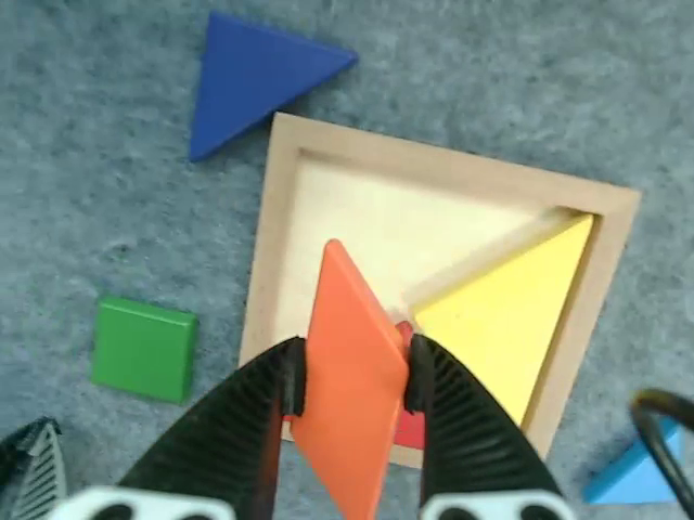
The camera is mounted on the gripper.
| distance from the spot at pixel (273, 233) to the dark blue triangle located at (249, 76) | 5.1 cm. |
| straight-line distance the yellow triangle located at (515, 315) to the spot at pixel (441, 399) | 7.9 cm. |
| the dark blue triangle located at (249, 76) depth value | 15.5 cm. |
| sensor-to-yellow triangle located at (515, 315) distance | 16.9 cm. |
